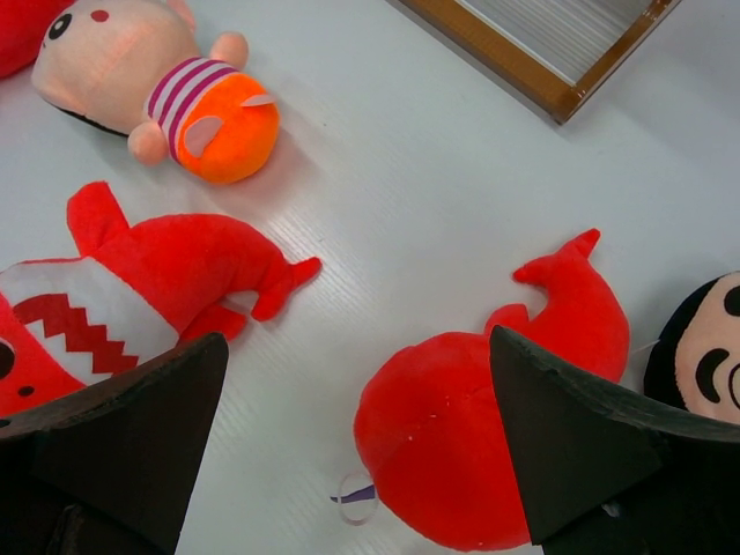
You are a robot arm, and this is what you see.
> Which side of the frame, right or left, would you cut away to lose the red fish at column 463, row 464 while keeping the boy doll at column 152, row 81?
Right.
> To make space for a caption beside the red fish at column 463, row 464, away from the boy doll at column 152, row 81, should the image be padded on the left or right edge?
Right.
